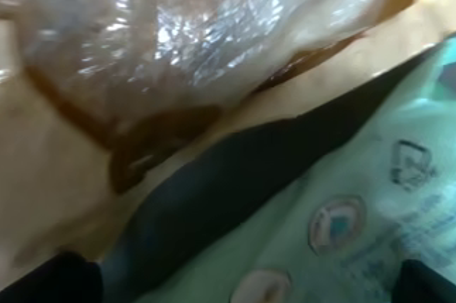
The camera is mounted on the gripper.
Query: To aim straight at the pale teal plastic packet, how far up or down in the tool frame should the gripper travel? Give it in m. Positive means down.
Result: -0.021
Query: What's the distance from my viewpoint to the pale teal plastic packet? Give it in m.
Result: 0.086
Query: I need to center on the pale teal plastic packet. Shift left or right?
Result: right
